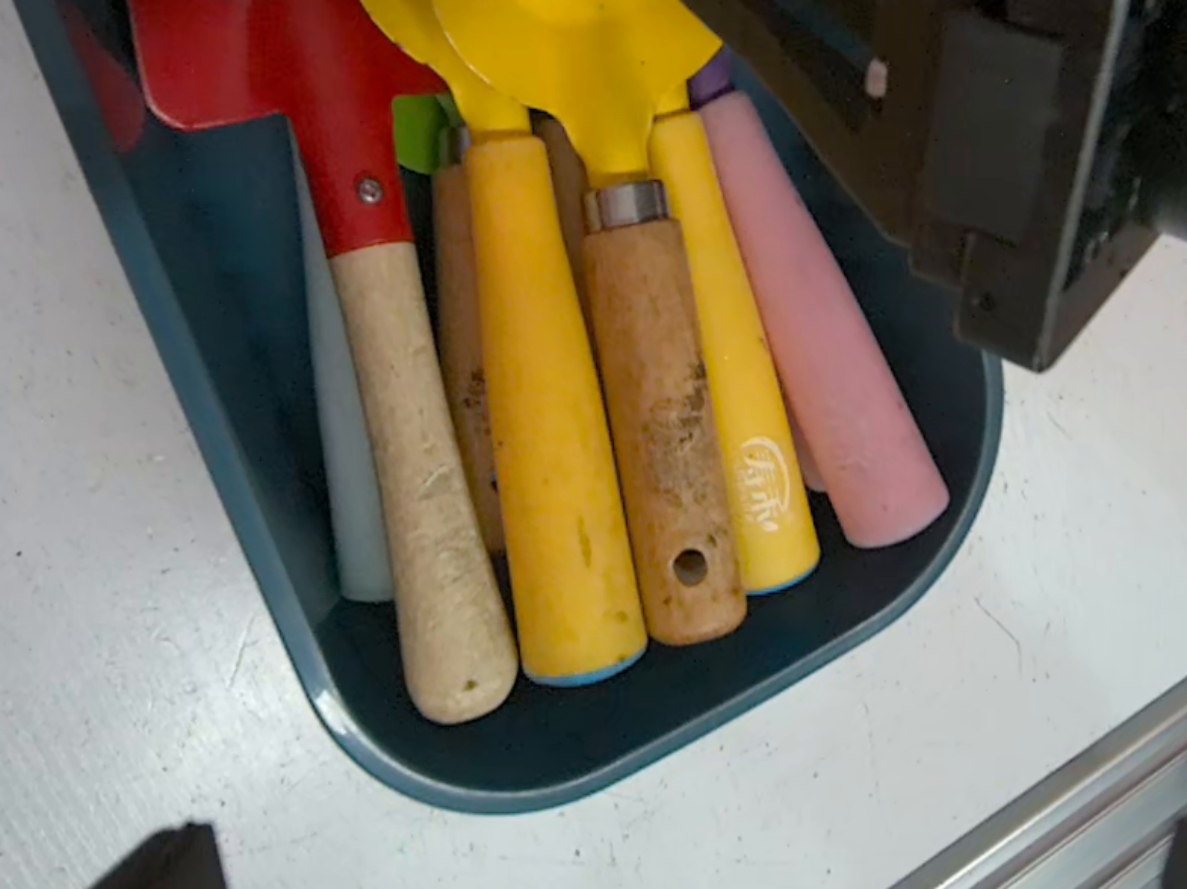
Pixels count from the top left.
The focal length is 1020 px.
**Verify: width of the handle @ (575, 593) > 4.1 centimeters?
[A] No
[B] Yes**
A

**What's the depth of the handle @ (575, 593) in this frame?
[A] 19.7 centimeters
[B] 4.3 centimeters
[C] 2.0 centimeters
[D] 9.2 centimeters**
A

